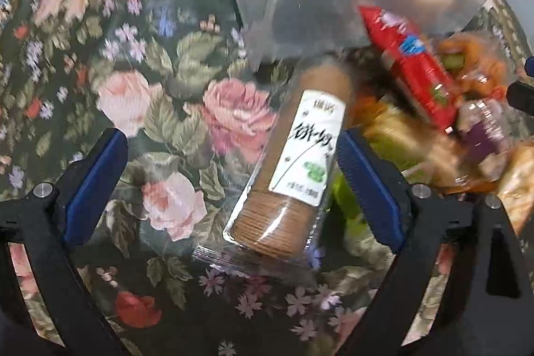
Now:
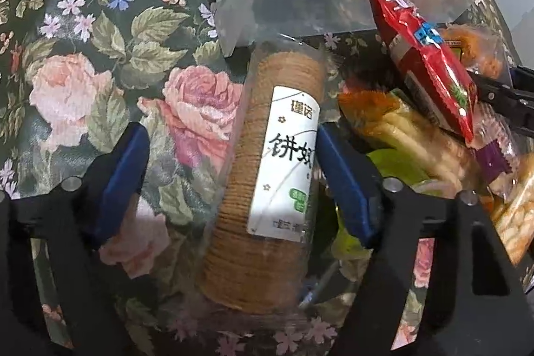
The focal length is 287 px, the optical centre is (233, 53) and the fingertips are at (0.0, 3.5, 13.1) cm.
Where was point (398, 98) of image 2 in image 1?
[385, 103]
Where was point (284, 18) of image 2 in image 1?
[300, 39]
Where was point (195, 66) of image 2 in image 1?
[229, 78]
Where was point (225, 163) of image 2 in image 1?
[252, 152]
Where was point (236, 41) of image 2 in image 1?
[260, 59]
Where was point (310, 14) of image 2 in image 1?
[325, 33]
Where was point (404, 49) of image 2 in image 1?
[391, 60]
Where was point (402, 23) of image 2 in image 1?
[389, 39]
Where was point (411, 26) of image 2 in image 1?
[396, 41]
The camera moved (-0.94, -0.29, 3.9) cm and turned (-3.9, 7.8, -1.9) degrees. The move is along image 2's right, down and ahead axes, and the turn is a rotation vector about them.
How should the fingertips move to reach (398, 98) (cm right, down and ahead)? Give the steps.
In image 1: (385, 103)
Lens distortion: large, but it mostly cancels out here
With the camera's turn undone = (385, 103) rotated by (3.9, -7.8, 1.9) degrees = (336, 85)
Parallax in x = 336 − 398 = -62 px
Pixels from centre = 336 − 233 = 103 px
Depth = (focal length × move right − pixels from centre × move ahead) / parallax = (287 × (-0.94) − 103 × 3.9) / (-62) = (-269.78 − 401.7) / (-62) = -671.48 / (-62) = 10.8 cm
Right of the camera ≈ 7.1 cm
Down from the camera ≈ 2.0 cm
From the fingertips = (right, down, depth) − fingertips = (7.1, 2.0, 10.8) − (0.0, 3.5, 13.1) = (7.1, -1.5, -2.3) cm
Between the fingers? no
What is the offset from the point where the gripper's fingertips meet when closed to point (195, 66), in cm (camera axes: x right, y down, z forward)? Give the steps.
In image 1: (229, 78)
Lens distortion: small
With the camera's turn undone = (229, 78) rotated by (3.9, -7.8, 1.9) degrees = (189, 58)
Parallax in y = 58 − 66 = -8 px, too small to triangulate
Estimated depth ≈ 14.9 cm
Right of the camera = (x − centre x) × depth / focal length = (195 − 233) × 14.9 / 287 = -2.0 cm
Down from the camera = (y − centre y) × depth / focal length = (66 − 53) × 14.9 / 287 = 0.7 cm
From the fingertips = (right, down, depth) − fingertips = (-2.0, 0.7, 14.9) − (0.0, 3.5, 13.1) = (-2.0, -2.8, 1.8) cm
Between the fingers? no
